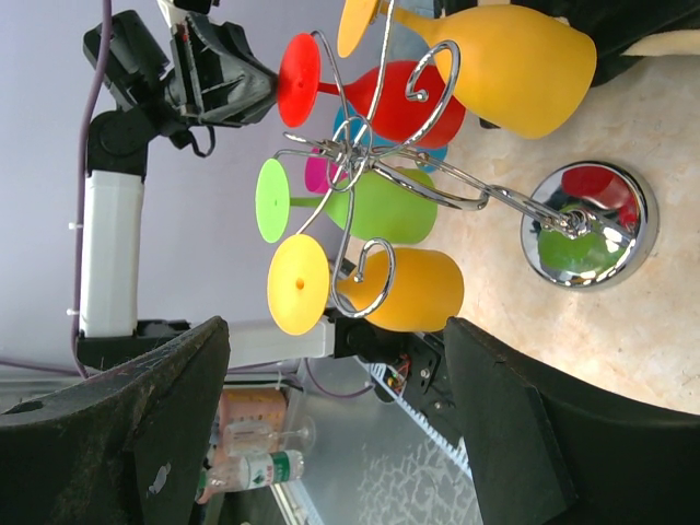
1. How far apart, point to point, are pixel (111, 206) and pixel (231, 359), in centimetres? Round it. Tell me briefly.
Roughly 23 cm in a straight line.
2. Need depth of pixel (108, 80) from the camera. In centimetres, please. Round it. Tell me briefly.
About 42 cm.
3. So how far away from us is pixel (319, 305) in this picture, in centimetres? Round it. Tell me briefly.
That's 30 cm.
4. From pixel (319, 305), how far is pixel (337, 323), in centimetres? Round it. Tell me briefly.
Estimated: 32 cm.
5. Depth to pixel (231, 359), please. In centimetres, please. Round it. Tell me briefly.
54 cm from the camera.
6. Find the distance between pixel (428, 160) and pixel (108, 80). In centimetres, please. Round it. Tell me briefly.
About 32 cm apart.
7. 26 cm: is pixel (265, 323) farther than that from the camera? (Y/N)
Y
